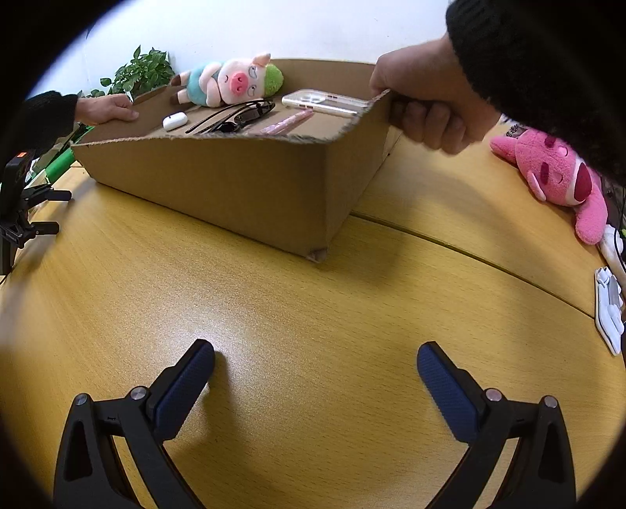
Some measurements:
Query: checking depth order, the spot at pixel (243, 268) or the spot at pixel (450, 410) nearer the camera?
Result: the spot at pixel (450, 410)
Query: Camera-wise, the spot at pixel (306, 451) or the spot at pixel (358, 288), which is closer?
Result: the spot at pixel (306, 451)
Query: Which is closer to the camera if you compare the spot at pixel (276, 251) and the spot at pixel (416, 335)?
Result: the spot at pixel (416, 335)
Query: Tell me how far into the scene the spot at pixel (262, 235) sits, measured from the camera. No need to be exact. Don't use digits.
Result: five inches
